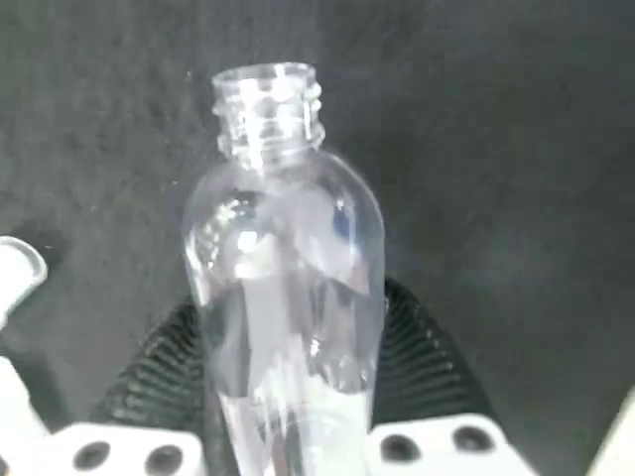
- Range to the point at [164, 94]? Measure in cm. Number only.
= 11.8
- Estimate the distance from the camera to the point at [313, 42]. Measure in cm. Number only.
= 10.8
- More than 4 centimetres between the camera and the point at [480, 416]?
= yes
